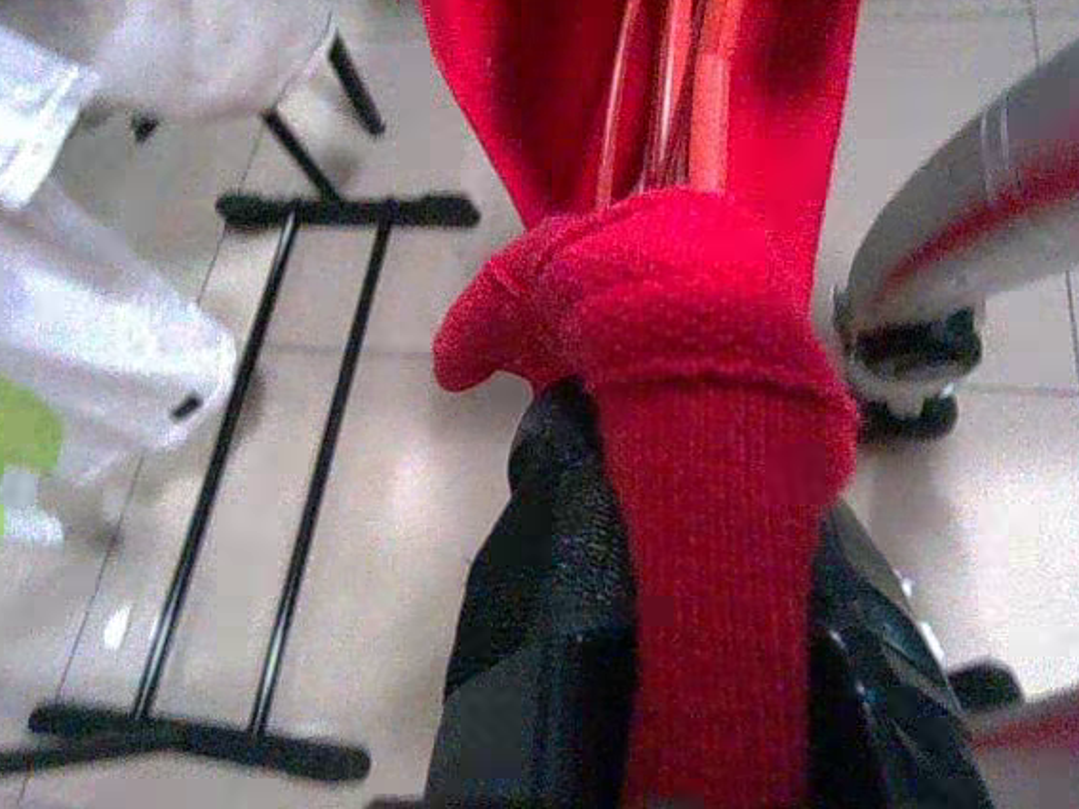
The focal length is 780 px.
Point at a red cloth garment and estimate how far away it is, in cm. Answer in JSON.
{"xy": [661, 295], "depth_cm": 6.0}
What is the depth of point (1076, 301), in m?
0.837
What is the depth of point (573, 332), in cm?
6.7
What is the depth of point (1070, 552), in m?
0.754
